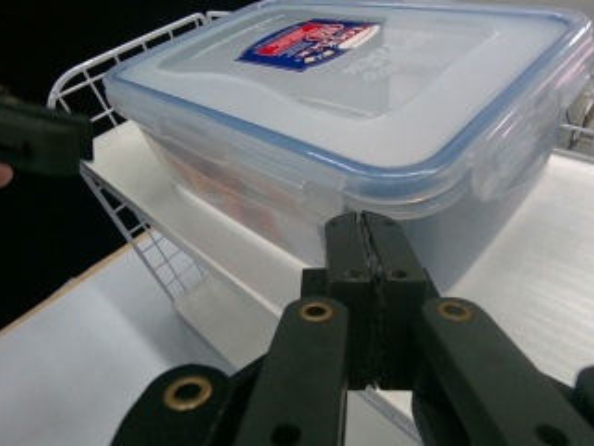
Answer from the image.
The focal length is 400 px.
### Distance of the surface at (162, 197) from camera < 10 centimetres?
No.

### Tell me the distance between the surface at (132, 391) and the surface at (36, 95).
Around 82.0 centimetres.

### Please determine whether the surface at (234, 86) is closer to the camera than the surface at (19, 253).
Yes.

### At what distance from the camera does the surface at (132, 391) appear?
Around 38.7 centimetres.

